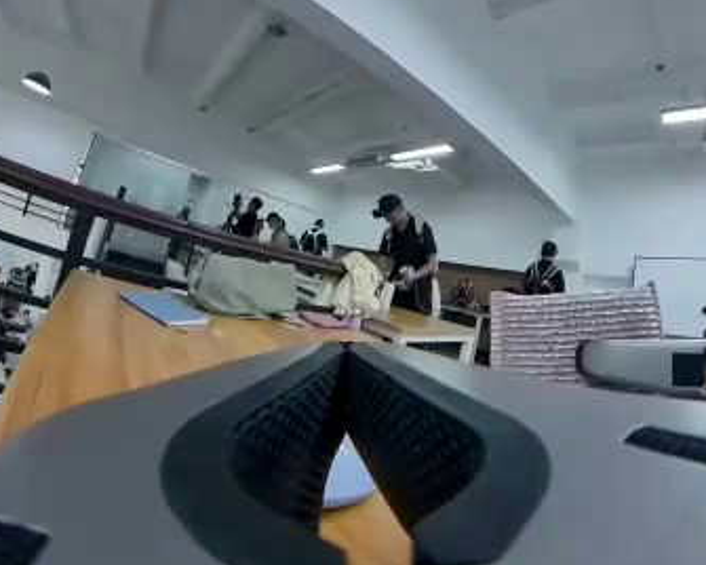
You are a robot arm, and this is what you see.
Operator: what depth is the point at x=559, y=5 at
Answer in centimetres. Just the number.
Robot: 174
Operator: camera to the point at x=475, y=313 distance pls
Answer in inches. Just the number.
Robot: 172
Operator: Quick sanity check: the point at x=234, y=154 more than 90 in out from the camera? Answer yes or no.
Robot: yes
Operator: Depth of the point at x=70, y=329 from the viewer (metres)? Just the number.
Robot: 0.45
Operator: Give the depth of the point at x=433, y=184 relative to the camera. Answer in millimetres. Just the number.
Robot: 5403
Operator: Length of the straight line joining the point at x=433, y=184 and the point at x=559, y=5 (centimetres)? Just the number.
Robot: 372
